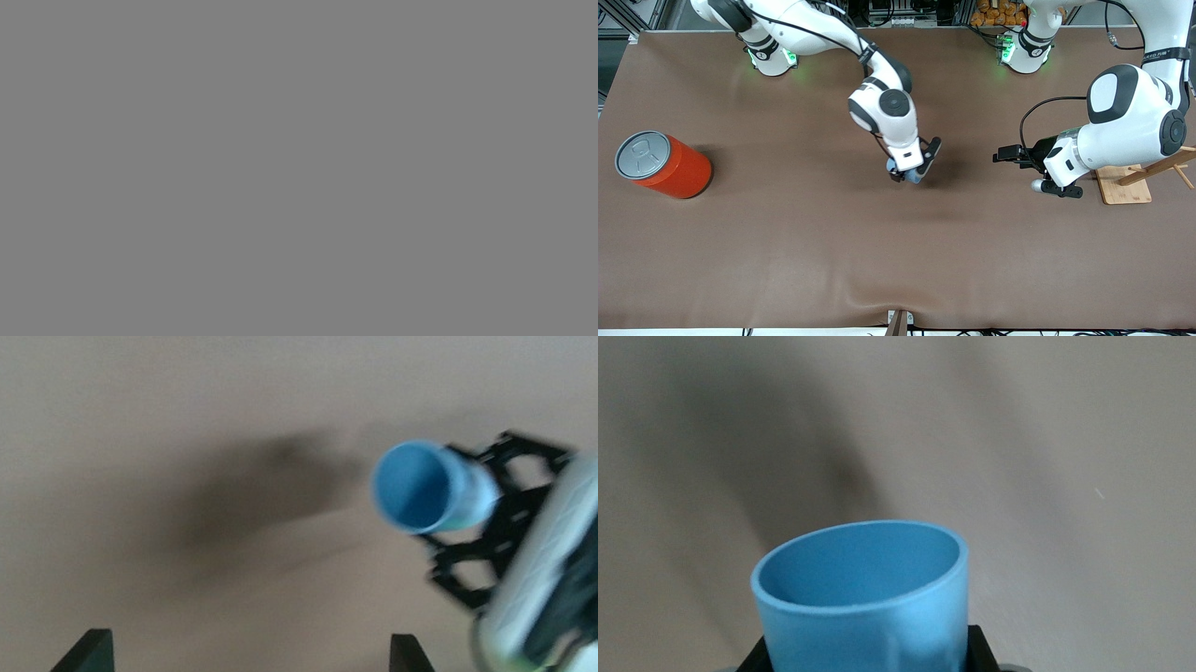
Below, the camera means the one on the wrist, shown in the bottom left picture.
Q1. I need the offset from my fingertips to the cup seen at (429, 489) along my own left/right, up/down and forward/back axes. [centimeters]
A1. right 12.2 / up 4.0 / forward 19.4

